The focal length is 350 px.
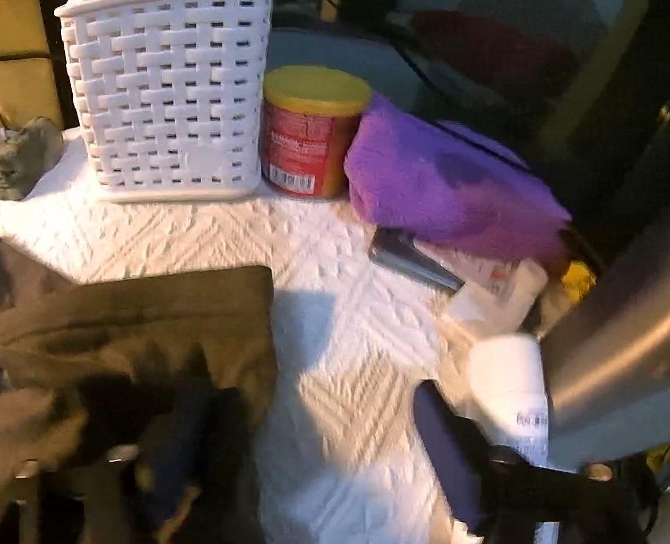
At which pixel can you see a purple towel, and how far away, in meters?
(441,180), 0.155 meters

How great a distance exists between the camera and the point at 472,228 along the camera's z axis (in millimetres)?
161

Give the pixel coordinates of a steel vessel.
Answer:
(656, 304)

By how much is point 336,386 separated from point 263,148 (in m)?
0.123

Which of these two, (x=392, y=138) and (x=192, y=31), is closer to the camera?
(x=192, y=31)

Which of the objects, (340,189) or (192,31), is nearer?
(192,31)

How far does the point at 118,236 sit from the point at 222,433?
11.7 cm

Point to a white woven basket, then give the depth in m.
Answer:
(170, 90), 0.122 m

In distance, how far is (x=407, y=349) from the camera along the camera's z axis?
14.5 centimetres

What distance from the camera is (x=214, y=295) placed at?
0.424 ft

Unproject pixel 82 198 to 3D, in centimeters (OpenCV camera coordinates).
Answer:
(-14.5, -4.5, 15.9)

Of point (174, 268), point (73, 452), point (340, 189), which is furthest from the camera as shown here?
point (340, 189)

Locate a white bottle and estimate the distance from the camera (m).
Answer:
[509, 389], 0.110 m

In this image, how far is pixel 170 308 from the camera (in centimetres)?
12.3

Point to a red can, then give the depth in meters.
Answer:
[311, 134], 0.157 meters

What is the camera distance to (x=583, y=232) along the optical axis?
6.76 inches

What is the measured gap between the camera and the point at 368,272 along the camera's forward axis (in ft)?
0.548

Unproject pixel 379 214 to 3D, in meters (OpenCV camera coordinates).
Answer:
(0.021, -0.026, 0.158)

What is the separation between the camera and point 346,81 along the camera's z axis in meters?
0.164

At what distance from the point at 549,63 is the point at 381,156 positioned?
9.99 inches

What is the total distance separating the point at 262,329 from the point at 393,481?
0.248ft

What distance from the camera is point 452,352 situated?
0.486 ft
